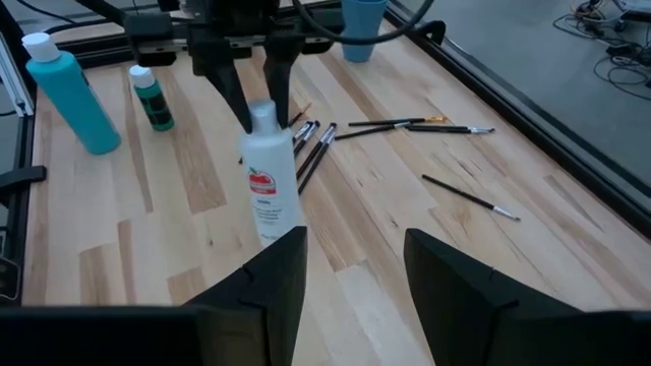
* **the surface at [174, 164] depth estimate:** 48.2 cm
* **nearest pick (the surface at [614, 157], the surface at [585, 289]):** The surface at [585, 289]
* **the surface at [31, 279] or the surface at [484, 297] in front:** The surface at [484, 297]
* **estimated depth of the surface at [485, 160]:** 51.8 cm
